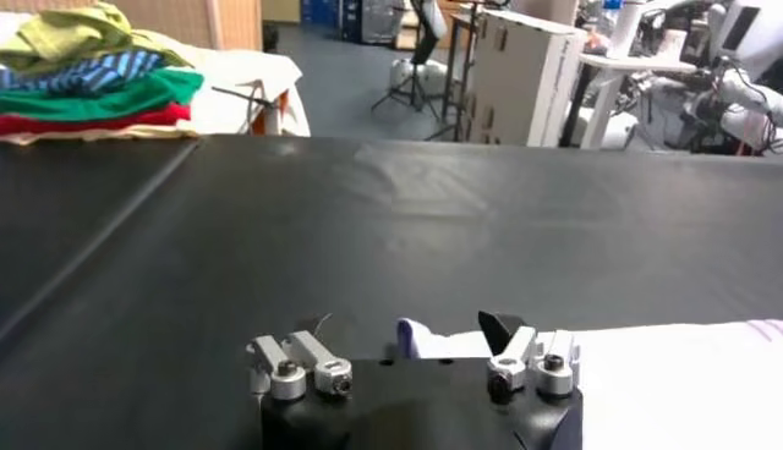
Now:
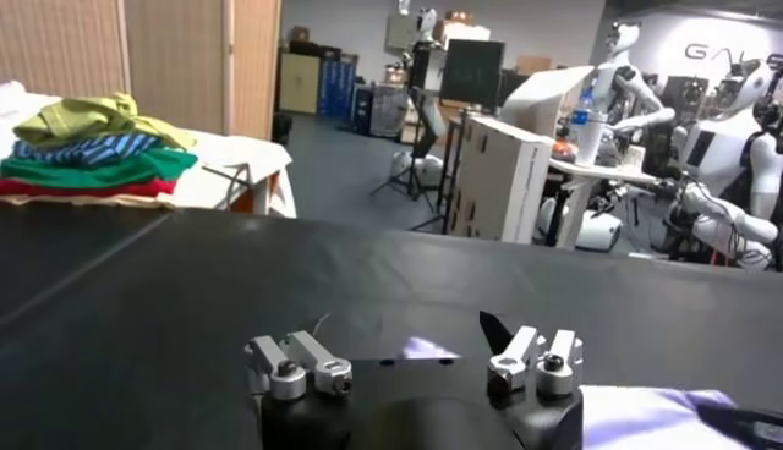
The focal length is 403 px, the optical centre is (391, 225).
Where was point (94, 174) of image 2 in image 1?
[101, 103]
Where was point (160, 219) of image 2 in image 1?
[187, 150]
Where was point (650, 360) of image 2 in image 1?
[757, 266]
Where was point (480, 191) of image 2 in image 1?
[499, 95]
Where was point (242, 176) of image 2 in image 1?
[258, 95]
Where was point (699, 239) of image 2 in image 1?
[726, 131]
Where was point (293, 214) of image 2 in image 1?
[307, 133]
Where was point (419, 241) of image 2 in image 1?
[473, 153]
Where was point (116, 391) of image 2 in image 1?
[209, 349]
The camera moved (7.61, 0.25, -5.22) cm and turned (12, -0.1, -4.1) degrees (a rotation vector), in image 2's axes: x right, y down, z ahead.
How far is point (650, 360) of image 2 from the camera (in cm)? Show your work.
In image 1: (757, 266)
Lens distortion: small
Corrected for the turn = (757, 266) rotated by (-12, 0.1, 4.1) degrees = (770, 383)
Parallax in x = 770 - 650 = 120 px
Pixels from centre = 770 - 391 = 379 px
Depth = (focal length · move right - pixels from centre · move ahead) / parallax = (403 · 7.61 - 379 · (-5.22)) / 120 = (3066.83 - (-1978.38)) / 120 = 5045.21 / 120 = 42.0 cm
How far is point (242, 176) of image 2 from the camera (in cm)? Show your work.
In image 1: (258, 95)
Lens distortion: small
Corrected for the turn = (258, 95) rotated by (-12, 0.1, 4.1) degrees = (271, 175)
Parallax in x = 271 - 242 = 29 px
Pixels from centre = 271 - 391 = -120 px
Depth = (focal length · move right - pixels from centre · move ahead) / parallax = (403 · 7.61 - (-120) · (-5.22)) / 29 = (3066.83 - 626.4) / 29 = 2440.43 / 29 = 84.2 cm
